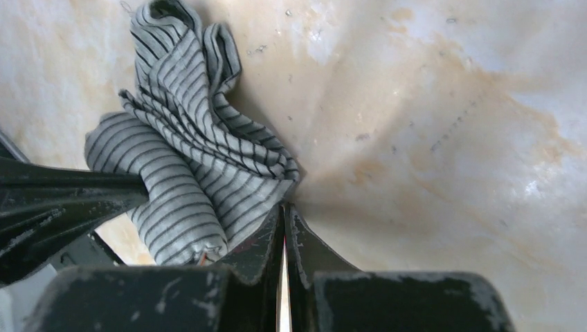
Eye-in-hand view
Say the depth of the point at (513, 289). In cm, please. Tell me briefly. Measured from the camera, the point at (513, 289) is 10.8 centimeters away.
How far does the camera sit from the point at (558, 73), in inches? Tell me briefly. In camera coordinates, the point at (558, 73) has a depth of 3.4 inches.
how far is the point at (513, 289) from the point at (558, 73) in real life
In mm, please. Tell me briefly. Going straight from the point at (558, 73) to the point at (513, 289) covers 75 millimeters.
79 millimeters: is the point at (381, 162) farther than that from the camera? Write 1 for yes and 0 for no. 1
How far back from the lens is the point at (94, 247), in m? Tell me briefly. The point at (94, 247) is at a depth of 0.295 meters.
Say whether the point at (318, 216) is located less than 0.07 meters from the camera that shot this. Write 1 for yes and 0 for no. 0
